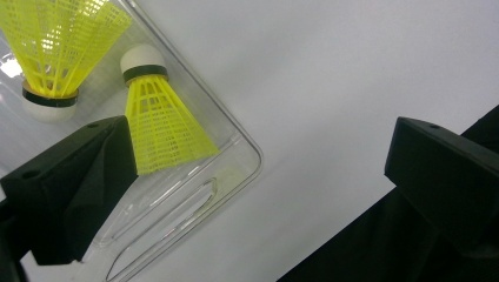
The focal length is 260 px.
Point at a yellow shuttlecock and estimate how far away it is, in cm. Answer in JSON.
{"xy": [172, 142], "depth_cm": 15.4}
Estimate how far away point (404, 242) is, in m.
0.282
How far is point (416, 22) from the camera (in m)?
0.199
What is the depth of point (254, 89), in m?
0.192
